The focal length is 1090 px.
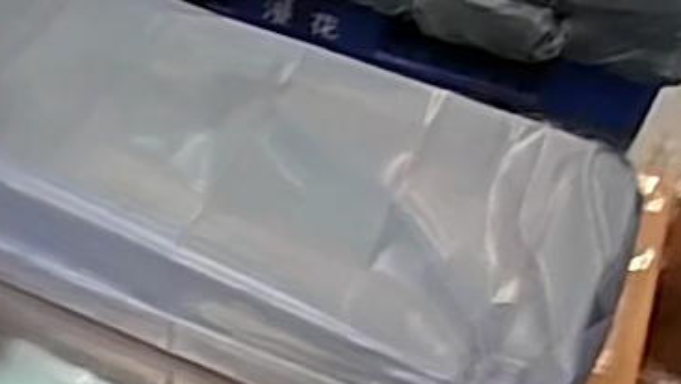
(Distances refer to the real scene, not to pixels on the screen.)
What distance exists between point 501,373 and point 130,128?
26.9 centimetres

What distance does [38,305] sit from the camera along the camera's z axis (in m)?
0.726

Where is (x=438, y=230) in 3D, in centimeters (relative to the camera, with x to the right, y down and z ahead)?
(5.7, 2.4, 66.2)

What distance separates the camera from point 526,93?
2.150 meters

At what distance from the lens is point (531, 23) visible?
201.5 cm

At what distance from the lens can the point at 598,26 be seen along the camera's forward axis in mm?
1986

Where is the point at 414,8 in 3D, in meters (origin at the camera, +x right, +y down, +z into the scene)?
(0.130, -0.332, 2.042)

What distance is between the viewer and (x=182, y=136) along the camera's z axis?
686 millimetres

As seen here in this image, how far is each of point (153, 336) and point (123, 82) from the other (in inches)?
6.60

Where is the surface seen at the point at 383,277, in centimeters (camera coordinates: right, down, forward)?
(2.4, 4.9, 63.7)

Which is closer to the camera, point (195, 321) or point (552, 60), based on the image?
point (195, 321)

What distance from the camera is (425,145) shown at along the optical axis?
718 millimetres

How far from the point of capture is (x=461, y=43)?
209.6cm

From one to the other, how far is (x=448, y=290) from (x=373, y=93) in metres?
0.171

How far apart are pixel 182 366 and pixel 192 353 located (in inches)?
0.95

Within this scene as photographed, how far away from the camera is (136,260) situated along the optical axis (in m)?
0.656

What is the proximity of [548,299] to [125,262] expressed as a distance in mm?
249

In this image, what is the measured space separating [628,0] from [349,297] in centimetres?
144.3

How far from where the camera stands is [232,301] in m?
0.652
